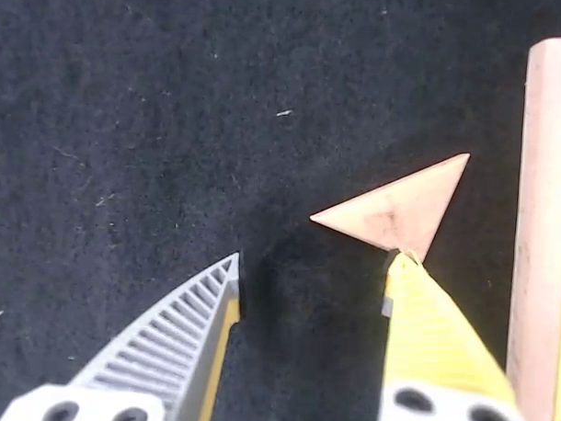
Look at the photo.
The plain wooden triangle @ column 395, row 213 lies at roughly 125 mm from the camera.
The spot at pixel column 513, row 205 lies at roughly 127 mm from the camera.
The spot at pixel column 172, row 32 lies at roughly 124 mm from the camera.
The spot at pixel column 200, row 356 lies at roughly 87 mm from the camera.
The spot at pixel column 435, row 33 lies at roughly 124 mm from the camera.
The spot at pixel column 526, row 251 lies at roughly 125 mm from the camera.
